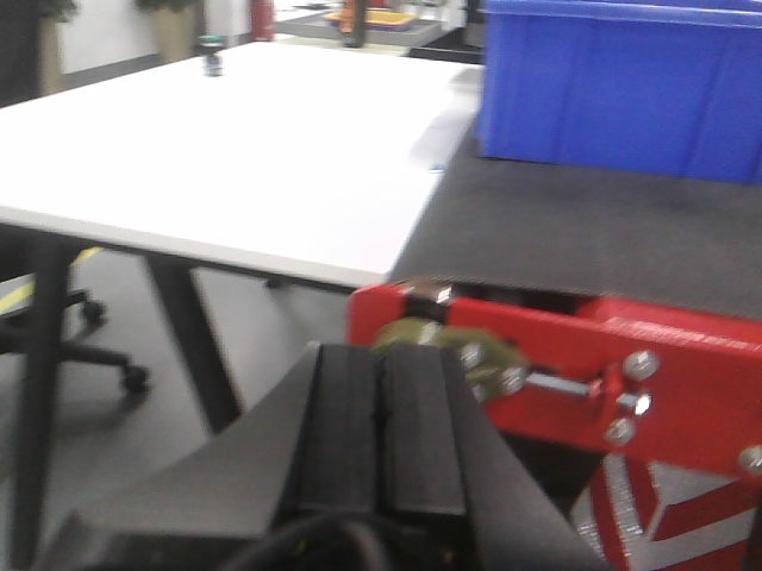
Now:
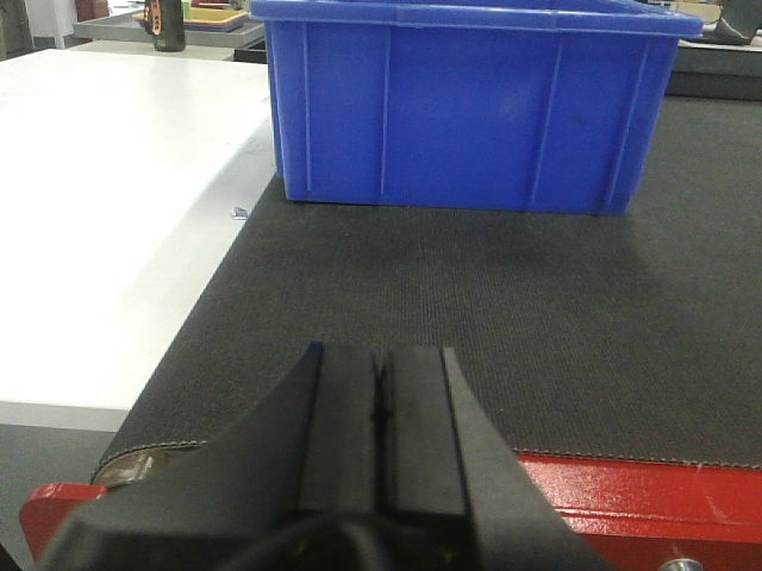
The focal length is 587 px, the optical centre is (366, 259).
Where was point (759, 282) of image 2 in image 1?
out of view
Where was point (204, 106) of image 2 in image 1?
[388, 95]
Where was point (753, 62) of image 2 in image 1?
out of view
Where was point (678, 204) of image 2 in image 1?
out of view
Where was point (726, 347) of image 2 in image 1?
out of view
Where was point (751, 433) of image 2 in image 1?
out of view
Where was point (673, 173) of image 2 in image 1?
out of view
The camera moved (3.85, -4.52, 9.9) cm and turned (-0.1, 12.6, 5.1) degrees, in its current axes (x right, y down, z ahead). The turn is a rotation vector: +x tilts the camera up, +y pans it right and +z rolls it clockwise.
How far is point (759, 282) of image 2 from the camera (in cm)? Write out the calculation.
Match in image 1: out of view, so can't triangulate
Depth by eye ≈ 43.0 cm
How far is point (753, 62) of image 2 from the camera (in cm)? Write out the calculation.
Match in image 1: out of view, so can't triangulate
Depth by eye ≈ 99.8 cm
